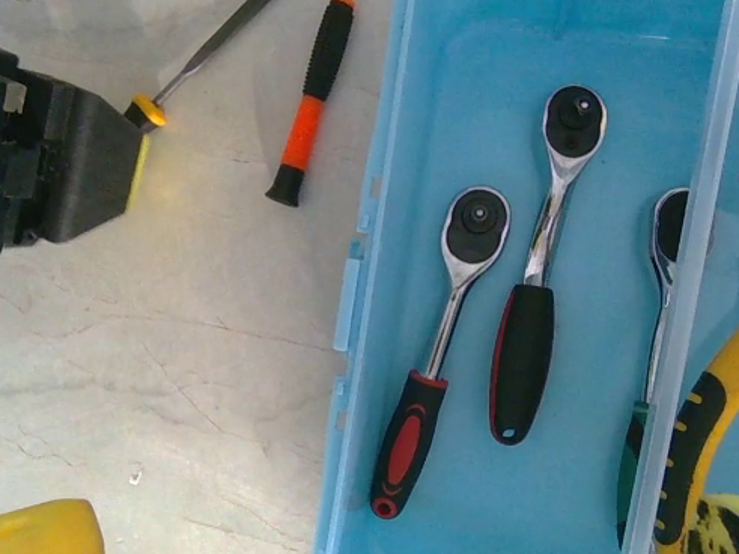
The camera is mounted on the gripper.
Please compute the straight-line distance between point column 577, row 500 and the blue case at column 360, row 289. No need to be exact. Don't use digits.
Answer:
six inches
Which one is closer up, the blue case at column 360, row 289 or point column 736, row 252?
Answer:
the blue case at column 360, row 289
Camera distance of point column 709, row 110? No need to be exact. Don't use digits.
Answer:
six inches
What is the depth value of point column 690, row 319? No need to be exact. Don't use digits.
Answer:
six inches
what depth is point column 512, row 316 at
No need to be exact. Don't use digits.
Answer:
ten inches
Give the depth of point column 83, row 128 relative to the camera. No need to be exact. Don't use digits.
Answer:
eight inches
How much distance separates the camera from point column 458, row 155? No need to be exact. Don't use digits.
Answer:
ten inches
